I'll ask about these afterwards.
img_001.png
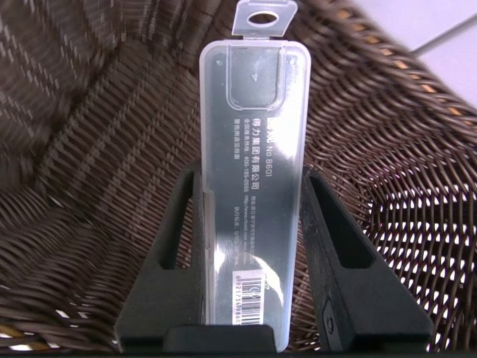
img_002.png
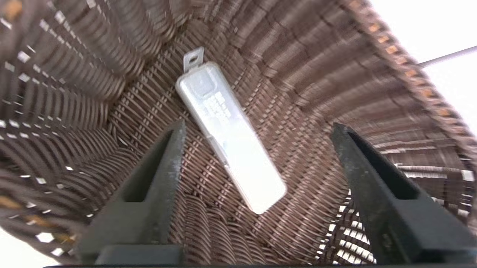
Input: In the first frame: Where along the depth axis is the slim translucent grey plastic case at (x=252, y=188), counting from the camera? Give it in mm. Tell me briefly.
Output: Depth: 158 millimeters.
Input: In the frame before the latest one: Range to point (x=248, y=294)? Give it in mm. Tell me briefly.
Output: 168 millimeters, roughly.
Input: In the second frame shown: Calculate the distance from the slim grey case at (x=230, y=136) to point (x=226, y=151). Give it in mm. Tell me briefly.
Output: Close to 11 millimeters.
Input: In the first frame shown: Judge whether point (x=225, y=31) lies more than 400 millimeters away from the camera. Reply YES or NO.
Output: NO.
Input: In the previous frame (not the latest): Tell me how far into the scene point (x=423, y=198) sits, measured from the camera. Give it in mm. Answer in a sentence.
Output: It's roughly 232 millimeters from the lens.
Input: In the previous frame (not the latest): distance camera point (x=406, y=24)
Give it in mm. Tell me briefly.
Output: Maybe 169 millimeters.
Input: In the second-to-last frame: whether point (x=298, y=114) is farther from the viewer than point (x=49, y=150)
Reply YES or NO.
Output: NO.
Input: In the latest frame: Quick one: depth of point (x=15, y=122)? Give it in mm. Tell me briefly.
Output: Somewhere near 105 millimeters.
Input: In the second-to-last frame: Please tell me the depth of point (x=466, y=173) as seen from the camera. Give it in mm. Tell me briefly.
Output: Roughly 204 millimeters.
